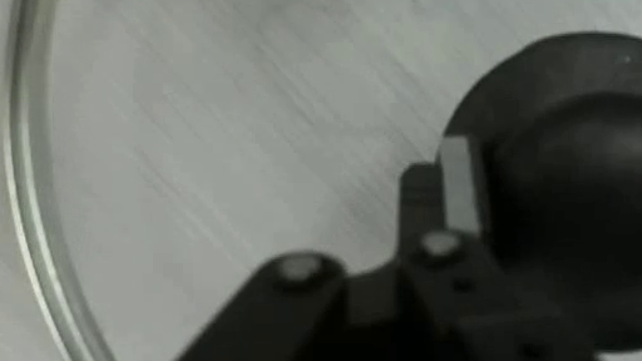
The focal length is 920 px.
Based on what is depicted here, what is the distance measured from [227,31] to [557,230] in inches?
7.08

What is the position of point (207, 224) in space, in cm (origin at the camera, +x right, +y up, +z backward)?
(-3.9, -1.5, -33.7)

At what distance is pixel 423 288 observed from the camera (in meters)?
0.118

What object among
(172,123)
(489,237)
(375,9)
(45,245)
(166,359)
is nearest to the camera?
(489,237)

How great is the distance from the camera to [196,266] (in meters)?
0.343

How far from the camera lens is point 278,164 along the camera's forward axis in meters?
0.323

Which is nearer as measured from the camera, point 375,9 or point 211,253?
point 375,9

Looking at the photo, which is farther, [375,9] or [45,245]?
[375,9]

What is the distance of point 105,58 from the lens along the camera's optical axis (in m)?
0.321

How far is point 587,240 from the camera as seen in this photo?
15.4cm

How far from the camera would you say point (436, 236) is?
12.8 cm

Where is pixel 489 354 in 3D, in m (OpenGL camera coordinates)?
(0.018, -0.018, -0.098)

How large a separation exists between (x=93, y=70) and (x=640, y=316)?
22.2 cm

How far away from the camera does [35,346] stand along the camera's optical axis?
1.211ft

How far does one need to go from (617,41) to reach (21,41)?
0.138 metres

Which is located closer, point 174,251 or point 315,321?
point 315,321

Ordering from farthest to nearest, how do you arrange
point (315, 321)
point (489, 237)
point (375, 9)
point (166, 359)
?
point (166, 359) > point (375, 9) > point (489, 237) > point (315, 321)

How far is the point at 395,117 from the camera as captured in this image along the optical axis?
30.9 cm

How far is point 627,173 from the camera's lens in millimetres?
151

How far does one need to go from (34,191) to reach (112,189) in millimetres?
109

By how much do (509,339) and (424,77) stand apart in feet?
0.688

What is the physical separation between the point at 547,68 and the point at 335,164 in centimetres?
16.0

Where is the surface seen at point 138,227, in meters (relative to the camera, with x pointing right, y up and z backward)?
(-0.064, -0.016, -0.342)
